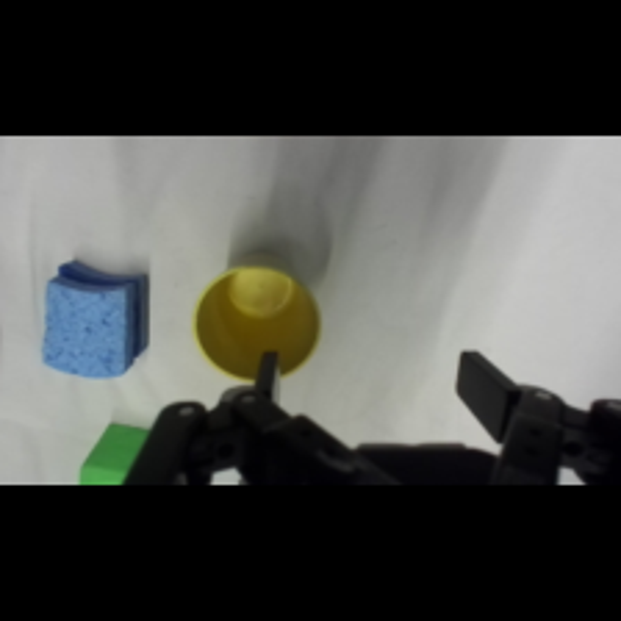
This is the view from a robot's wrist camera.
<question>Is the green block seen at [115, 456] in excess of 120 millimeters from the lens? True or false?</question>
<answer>True</answer>
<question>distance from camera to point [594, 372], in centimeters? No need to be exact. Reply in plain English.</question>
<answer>Looking through the camera, point [594, 372] is about 33 centimeters away.</answer>
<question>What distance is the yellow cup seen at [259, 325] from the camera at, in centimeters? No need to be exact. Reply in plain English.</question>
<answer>The range from the camera to the yellow cup seen at [259, 325] is 28 centimeters.</answer>
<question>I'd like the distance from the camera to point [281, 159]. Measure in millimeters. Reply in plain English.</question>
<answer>Point [281, 159] has a depth from the camera of 244 millimeters.</answer>
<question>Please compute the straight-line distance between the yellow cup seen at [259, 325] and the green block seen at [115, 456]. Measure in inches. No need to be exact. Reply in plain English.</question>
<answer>distance from the yellow cup seen at [259, 325] to the green block seen at [115, 456] is roughly 7 inches</answer>
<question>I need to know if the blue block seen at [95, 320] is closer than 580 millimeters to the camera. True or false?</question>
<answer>True</answer>
